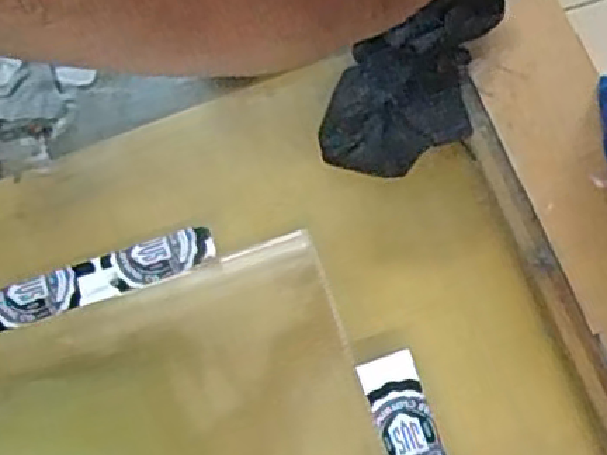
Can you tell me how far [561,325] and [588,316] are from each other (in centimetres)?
1.6

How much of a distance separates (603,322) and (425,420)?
0.12 meters

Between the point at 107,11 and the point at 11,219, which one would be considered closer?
the point at 107,11

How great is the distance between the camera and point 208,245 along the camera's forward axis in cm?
50.3

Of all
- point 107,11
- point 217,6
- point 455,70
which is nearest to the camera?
point 107,11

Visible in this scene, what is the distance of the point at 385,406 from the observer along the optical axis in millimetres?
466

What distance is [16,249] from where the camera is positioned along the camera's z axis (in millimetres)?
563

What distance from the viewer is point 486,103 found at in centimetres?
52.7

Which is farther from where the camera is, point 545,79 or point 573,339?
point 545,79

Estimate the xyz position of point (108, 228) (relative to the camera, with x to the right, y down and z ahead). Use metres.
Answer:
(-0.130, 0.000, 0.564)

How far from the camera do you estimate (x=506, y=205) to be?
50.4 centimetres

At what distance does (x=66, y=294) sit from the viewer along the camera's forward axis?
501mm

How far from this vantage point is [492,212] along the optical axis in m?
0.50

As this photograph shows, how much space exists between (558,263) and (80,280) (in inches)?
11.17

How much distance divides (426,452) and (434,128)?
194 mm

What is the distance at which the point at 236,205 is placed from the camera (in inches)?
22.13

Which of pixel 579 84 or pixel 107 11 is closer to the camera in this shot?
pixel 107 11

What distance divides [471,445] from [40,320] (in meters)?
0.27

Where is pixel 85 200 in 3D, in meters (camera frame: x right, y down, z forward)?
(-0.146, -0.018, 0.564)

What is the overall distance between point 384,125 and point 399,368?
148mm

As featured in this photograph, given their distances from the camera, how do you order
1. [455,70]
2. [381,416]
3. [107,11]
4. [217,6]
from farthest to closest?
[455,70] > [381,416] > [217,6] > [107,11]

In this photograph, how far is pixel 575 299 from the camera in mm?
483

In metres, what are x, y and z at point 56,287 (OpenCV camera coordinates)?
(-0.147, 0.036, 0.503)
